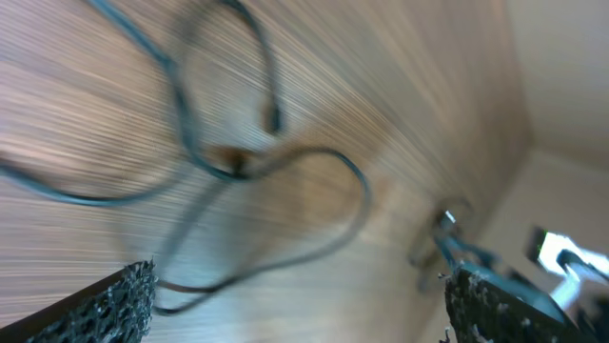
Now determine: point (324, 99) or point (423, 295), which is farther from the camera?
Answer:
Point (423, 295)
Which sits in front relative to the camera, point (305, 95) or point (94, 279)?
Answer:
Point (94, 279)
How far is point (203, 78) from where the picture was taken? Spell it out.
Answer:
Eight inches
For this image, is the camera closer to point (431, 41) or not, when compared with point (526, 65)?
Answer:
Yes
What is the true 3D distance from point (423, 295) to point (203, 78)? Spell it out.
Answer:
Thirty inches
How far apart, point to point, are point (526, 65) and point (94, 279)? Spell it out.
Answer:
Twenty-seven inches
